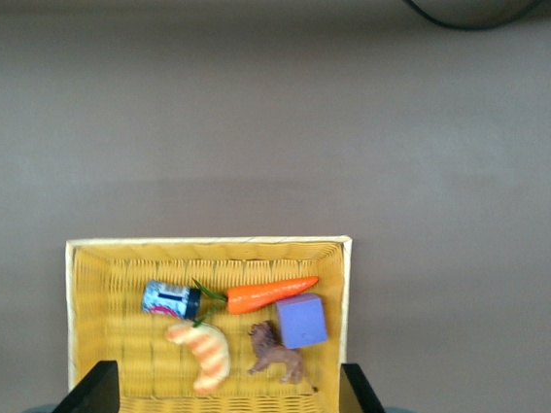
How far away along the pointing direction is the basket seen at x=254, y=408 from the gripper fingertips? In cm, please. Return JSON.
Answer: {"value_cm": 36.9}
